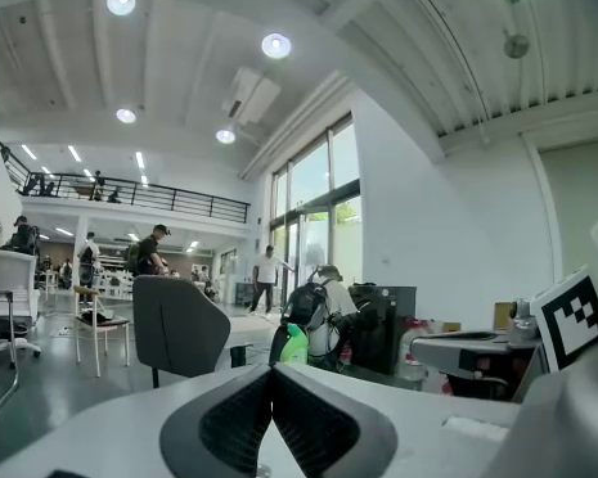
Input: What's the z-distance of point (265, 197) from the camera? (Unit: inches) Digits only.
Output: 232.8
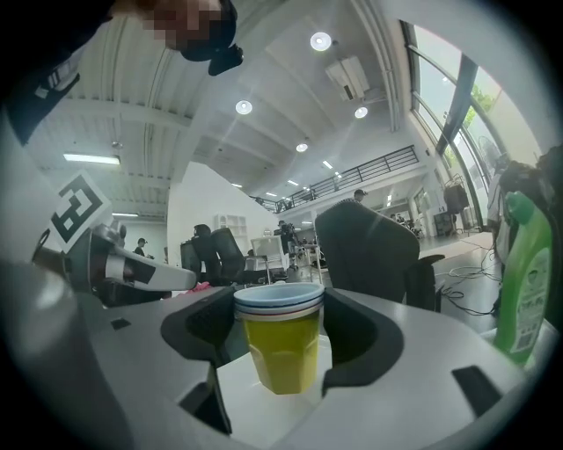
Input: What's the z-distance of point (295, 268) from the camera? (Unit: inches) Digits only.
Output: 142.1
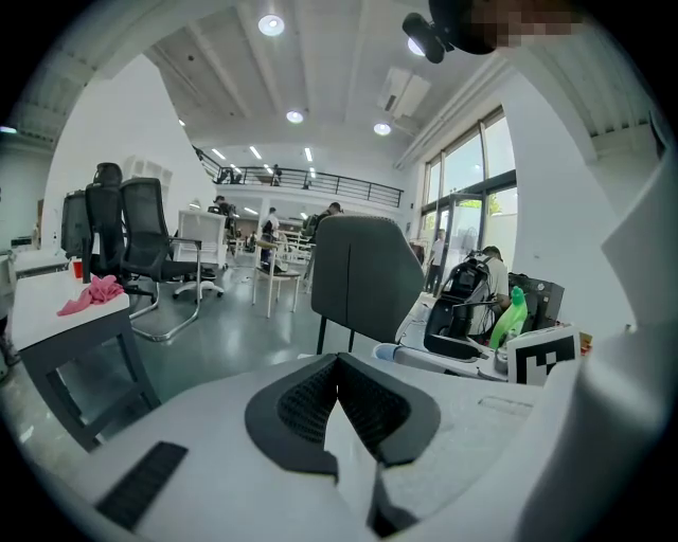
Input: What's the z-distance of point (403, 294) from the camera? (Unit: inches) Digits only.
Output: 18.4
